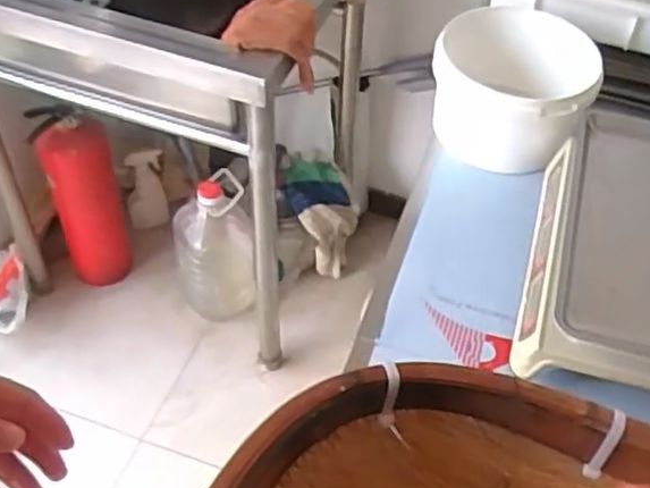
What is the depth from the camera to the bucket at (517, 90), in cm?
107.2
